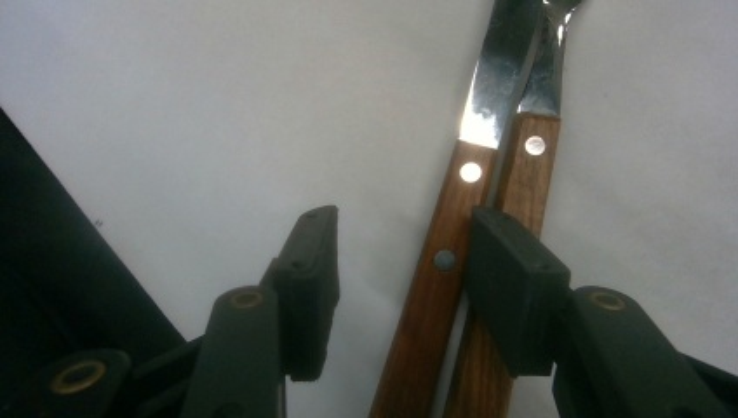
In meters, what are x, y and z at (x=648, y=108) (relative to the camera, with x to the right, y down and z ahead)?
(0.090, -0.033, 0.121)

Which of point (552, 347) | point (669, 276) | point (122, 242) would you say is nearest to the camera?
point (552, 347)

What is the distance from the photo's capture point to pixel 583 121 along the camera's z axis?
0.402 feet

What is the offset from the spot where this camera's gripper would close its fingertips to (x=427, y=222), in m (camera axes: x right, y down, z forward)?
(0.010, -0.004, 0.012)

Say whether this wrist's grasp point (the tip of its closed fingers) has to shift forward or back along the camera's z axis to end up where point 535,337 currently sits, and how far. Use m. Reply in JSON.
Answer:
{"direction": "back", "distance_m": 0.044}

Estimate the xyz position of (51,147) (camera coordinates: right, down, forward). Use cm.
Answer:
(-12.4, -2.5, 14.7)

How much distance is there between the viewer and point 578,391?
6.0 cm

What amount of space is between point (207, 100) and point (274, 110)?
2.7cm

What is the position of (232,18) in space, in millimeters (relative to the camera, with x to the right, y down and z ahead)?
(-52, -74, 146)

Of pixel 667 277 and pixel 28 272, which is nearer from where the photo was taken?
pixel 667 277

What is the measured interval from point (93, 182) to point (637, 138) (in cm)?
19.2

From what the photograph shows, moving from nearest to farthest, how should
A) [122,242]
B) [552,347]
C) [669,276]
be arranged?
[552,347] < [669,276] < [122,242]

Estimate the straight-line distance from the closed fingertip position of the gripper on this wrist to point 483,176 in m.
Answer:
0.031

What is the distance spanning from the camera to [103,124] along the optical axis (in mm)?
145

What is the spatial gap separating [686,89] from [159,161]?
0.596 feet

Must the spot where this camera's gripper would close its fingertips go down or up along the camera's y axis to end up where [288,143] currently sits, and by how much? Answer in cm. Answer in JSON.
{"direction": "up", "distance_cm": 3.2}

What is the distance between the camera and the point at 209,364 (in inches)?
1.99

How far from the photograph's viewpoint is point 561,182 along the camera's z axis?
0.121 metres

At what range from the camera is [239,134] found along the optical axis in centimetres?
13.7

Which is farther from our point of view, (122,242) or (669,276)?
(122,242)

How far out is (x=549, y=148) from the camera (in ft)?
0.359

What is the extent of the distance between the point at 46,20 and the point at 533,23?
0.192 meters

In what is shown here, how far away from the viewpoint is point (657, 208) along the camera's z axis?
0.379 feet

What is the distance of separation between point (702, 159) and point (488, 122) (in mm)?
67

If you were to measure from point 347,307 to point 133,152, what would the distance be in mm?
100

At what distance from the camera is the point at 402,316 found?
0.343 feet
